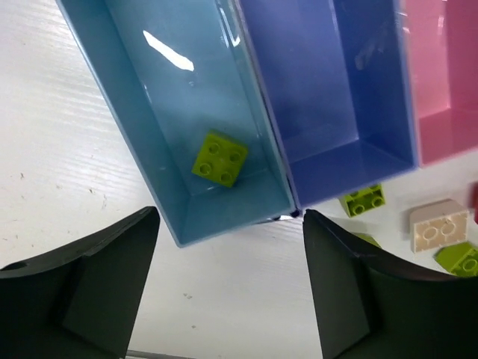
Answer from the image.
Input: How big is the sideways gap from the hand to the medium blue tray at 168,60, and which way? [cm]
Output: 4.3 centimetres left
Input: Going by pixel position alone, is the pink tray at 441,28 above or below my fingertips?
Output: Above
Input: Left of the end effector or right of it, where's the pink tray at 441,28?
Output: Right
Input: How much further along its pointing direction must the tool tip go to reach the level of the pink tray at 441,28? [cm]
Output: 13.3 centimetres
